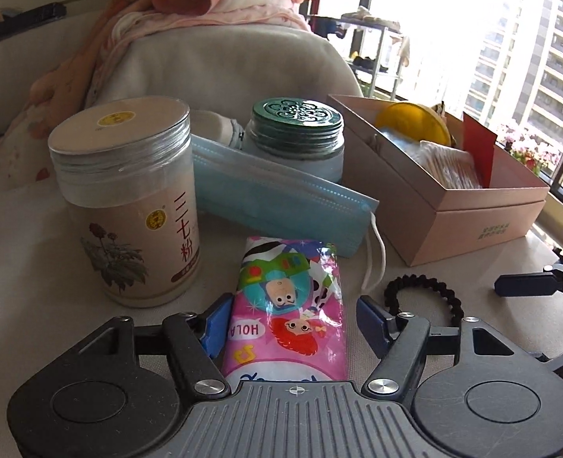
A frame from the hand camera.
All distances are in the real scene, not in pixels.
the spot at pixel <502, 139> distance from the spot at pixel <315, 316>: 176 cm
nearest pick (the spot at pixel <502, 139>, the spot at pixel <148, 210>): the spot at pixel <148, 210>
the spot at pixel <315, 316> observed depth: 12 cm
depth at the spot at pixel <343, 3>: 216 cm
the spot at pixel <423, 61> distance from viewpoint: 186 cm
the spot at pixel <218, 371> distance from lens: 7 cm
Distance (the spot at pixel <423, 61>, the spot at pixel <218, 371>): 251 cm
